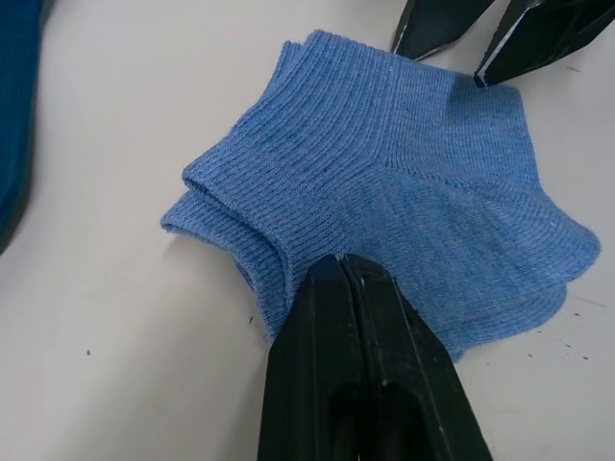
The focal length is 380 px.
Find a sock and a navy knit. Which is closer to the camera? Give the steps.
Sock: pixel (20, 14), depth ≈ 17.3 cm
Navy knit: pixel (375, 154), depth ≈ 11.4 cm
Depths: 11.4 < 17.3
Closer: navy knit
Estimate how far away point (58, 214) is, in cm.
12.6
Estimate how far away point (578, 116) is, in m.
0.139
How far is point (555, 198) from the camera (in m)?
0.120
